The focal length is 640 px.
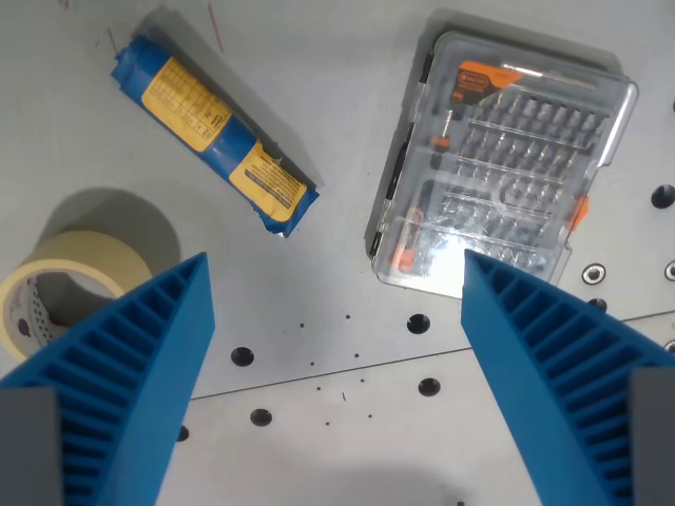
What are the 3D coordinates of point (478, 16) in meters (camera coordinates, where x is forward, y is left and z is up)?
(0.402, -0.086, 0.153)

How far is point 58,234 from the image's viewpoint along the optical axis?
454mm

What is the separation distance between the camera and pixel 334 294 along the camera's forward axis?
0.482 m

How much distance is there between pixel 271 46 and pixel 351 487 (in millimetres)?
374

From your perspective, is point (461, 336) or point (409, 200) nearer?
point (409, 200)

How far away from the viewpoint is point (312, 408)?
0.524 metres

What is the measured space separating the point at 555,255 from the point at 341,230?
0.497 ft

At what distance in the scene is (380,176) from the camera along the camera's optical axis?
1.456 ft

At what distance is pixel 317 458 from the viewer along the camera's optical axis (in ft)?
1.797

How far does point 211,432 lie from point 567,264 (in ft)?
1.036

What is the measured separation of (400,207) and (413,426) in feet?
0.665

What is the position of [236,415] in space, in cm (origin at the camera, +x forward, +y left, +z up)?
(52.7, 8.6, -12.9)

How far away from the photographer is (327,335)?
49.6 cm

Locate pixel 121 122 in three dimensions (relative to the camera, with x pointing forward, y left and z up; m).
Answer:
(0.425, 0.145, 0.091)

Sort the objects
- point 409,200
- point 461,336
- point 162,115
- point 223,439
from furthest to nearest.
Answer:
point 223,439 > point 461,336 > point 409,200 > point 162,115

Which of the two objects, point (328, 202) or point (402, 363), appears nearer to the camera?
point (328, 202)

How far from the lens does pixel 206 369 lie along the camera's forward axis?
0.506 meters

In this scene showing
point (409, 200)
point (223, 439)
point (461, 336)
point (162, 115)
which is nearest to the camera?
point (162, 115)

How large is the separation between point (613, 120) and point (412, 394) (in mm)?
255

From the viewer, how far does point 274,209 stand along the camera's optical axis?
422 millimetres

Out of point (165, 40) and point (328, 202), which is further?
point (328, 202)

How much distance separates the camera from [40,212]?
0.450 m

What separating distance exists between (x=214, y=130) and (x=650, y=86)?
0.935 ft
